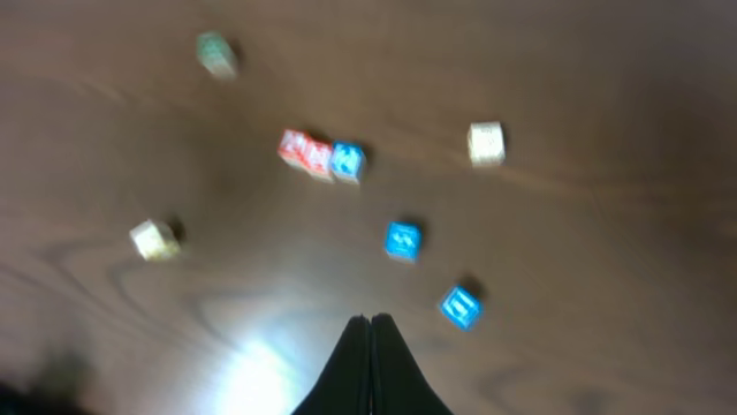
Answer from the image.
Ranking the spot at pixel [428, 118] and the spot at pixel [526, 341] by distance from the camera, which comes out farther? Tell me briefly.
My answer is the spot at pixel [428, 118].

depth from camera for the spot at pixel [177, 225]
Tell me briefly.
Approximately 451 mm.

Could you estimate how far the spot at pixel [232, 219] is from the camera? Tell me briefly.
442 mm from the camera.

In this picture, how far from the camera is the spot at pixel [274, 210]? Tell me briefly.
437 mm from the camera.

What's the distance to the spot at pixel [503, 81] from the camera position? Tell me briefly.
I'd say 427 mm.

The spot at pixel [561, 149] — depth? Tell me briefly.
Close to 403 mm.

